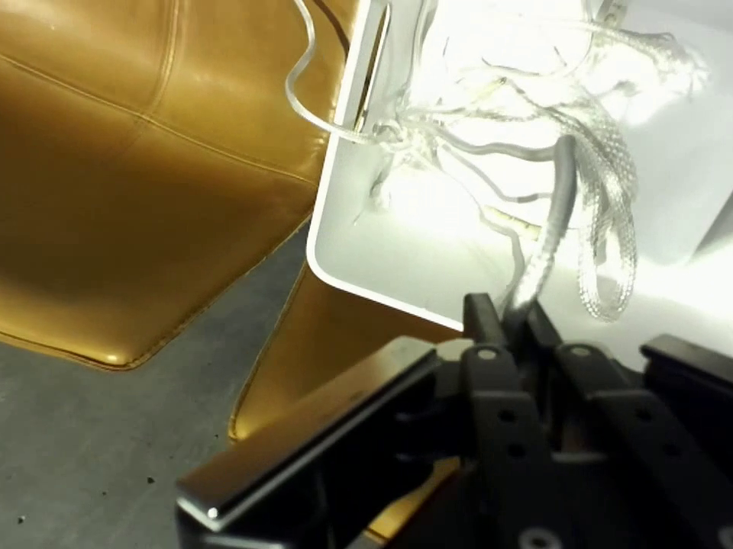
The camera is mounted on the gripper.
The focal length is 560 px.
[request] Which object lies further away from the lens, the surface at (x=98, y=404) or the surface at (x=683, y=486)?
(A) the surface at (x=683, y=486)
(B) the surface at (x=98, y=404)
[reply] B
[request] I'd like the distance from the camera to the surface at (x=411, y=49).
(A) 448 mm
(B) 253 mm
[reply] A
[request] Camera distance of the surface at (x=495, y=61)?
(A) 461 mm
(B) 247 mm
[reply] A
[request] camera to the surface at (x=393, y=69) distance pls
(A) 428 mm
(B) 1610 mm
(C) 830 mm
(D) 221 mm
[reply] A
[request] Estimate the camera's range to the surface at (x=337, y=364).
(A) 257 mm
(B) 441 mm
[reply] B
